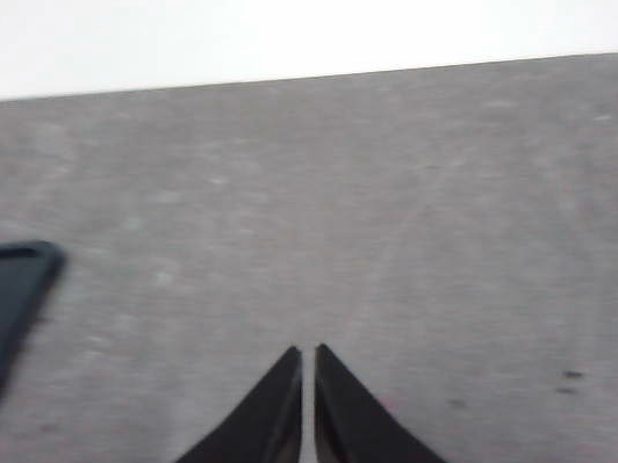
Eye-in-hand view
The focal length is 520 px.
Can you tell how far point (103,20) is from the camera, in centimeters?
~63.8 centimeters
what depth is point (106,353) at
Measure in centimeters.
~29.2 centimeters
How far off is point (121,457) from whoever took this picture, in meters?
~0.237 meters
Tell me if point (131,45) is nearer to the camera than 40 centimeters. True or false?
false
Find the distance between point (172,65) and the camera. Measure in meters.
~0.670 meters
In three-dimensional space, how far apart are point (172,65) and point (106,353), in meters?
~0.475 meters
